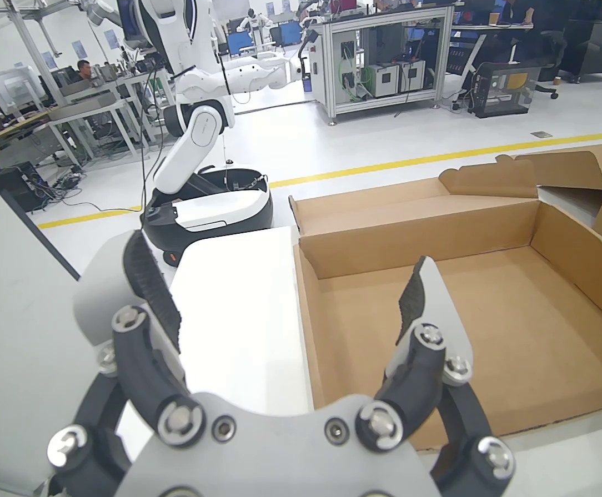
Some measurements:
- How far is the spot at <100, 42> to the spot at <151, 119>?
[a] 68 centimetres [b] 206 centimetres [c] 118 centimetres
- b
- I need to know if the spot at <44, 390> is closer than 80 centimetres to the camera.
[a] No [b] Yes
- b
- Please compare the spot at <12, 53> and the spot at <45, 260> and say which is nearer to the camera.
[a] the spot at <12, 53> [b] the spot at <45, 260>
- b
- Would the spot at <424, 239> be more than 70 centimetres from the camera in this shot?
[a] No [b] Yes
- a
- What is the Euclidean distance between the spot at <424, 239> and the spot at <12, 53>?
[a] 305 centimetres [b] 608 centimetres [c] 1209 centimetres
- b
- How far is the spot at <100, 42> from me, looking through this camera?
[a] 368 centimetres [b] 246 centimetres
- a
